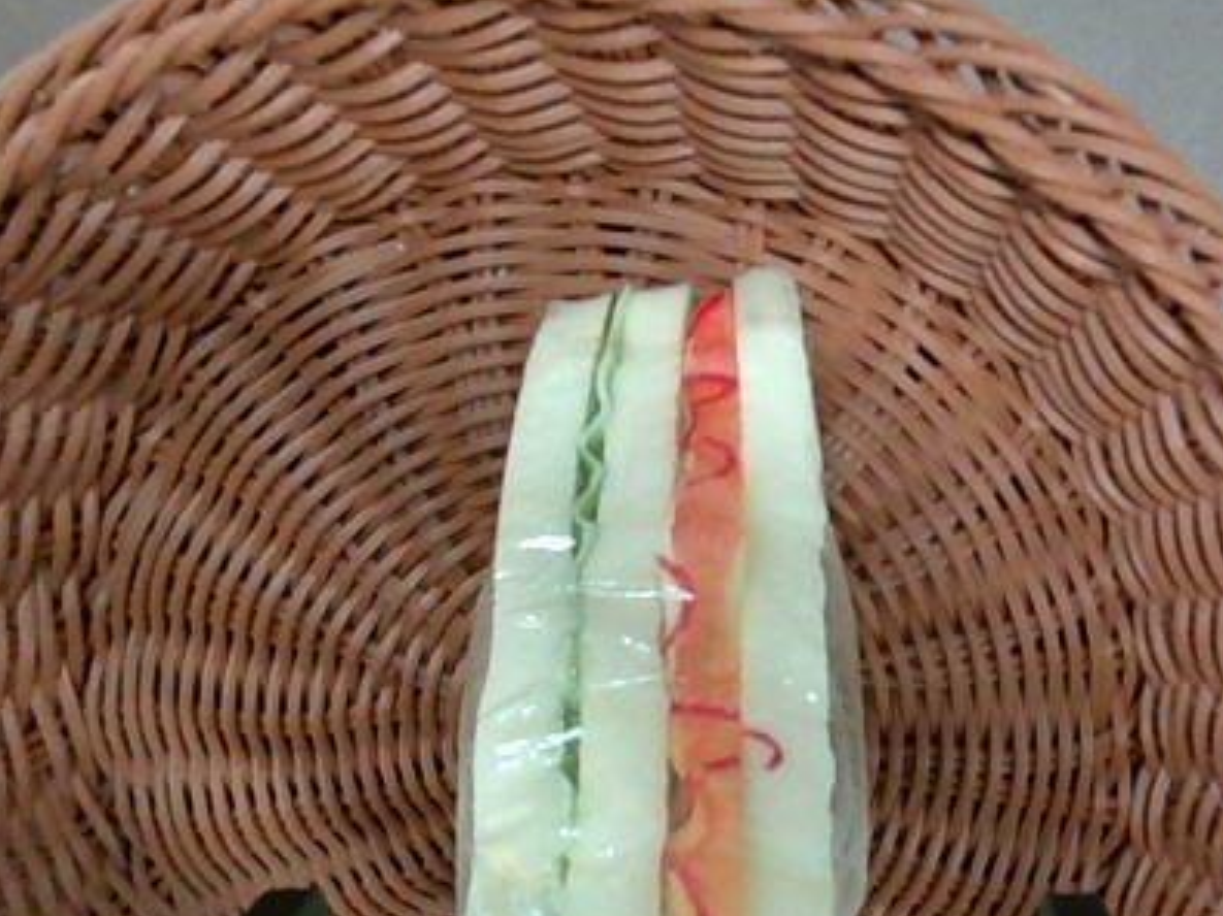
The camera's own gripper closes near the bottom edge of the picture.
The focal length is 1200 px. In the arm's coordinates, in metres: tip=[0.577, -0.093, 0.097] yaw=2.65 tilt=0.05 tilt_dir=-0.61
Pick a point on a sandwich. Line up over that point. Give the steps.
Sandwich: pixel (657, 790)
Where the gripper would land: (693, 911)
Offset right in the picture ≈ -0.004 m
Offset up in the picture ≈ 0.020 m
Picture right, in the arm's axes = (cos(yaw), sin(yaw)) = (cos(2.65), sin(2.65)) = (-0.882, 0.472)
Picture up, in the arm's axes = (-sin(yaw), cos(yaw)) = (-0.472, -0.882)
Move = offset right · picture right + offset up · picture up = -0.004 · (-0.882, 0.472) + 0.020 · (-0.472, -0.882) = (-0.006, -0.020) m
New position = tip + move = (0.577, -0.093) + (-0.006, -0.020) = (0.571, -0.113) m
Length of the move = √((-0.006)² + (-0.020)²) = 0.021 m
Already lined up (within 0.02 m)? 0.021 ≥ 0.02, so no
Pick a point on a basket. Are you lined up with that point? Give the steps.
Basket: pixel (1085, 388)
Where the gripper would land: (693, 911)
Offset right in the picture ≈ 0.065 m
Offset up in the picture ≈ 0.068 m
Picture right, in the arm's axes = (cos(yaw), sin(yaw)) = (cos(2.65), sin(2.65)) = (-0.882, 0.472)
Picture up, in the arm's axes = (-sin(yaw), cos(yaw)) = (-0.472, -0.882)
Move = offset right · picture right + offset up · picture up = 0.065 · (-0.882, 0.472) + 0.068 · (-0.472, -0.882) = (-0.089, -0.029) m
New position = tip + move = (0.577, -0.093) + (-0.089, -0.029) = (0.488, -0.122) m
Length of the move = √((-0.089)² + (-0.029)²) = 0.094 m
Lined up (within 0.02 m)? 0.094 ≥ 0.02, so no
